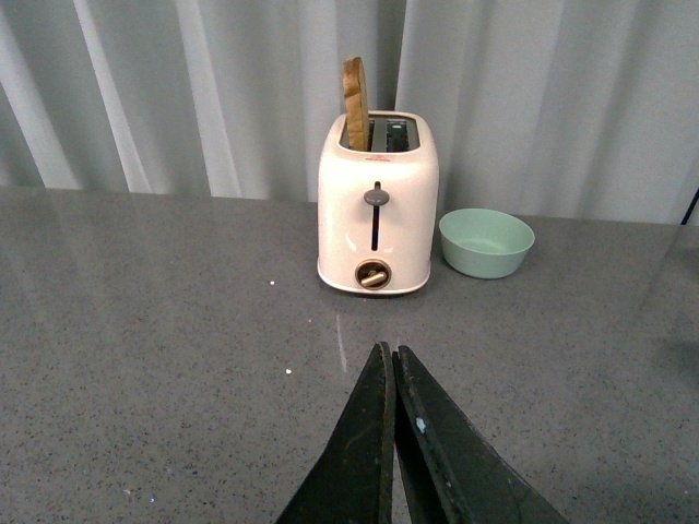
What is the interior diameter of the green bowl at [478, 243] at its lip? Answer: approximately 4.7 in
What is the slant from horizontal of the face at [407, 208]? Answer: approximately 87°
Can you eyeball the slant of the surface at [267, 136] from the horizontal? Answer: approximately 86°
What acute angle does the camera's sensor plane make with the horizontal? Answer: approximately 59°
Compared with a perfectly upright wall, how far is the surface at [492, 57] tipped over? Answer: approximately 5°
